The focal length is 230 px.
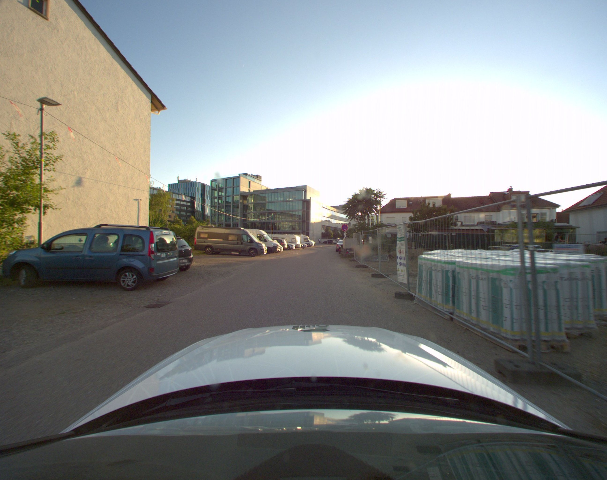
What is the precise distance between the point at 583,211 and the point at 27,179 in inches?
2057

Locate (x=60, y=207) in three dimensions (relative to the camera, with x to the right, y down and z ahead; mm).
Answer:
(-10987, -1363, 10079)

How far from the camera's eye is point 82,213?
35.7 ft

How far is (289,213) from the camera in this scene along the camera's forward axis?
78269 millimetres

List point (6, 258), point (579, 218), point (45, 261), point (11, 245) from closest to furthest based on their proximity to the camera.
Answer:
1. point (45, 261)
2. point (6, 258)
3. point (11, 245)
4. point (579, 218)

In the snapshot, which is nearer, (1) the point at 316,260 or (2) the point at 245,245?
(1) the point at 316,260

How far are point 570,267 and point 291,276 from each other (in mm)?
7690

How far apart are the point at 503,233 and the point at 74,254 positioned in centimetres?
2347

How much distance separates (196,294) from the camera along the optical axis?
254 inches

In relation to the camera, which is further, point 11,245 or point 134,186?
point 134,186

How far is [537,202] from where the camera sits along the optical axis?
30.6 meters

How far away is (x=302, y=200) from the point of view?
251 feet

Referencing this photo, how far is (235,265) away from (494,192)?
40.9 m

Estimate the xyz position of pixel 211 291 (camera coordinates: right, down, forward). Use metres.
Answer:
(-2.90, 1.57, 6.83)

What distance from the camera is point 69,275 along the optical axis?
6429 mm

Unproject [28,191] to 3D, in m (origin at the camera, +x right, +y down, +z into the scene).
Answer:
(-10.15, -1.68, 8.26)

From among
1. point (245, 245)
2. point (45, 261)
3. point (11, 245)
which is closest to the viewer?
point (45, 261)

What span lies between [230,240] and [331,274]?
1304cm

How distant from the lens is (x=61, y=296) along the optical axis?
5612 mm

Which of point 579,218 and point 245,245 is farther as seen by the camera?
point 579,218

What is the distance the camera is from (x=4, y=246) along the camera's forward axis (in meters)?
8.20

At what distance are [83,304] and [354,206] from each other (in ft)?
62.4

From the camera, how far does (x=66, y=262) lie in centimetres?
634
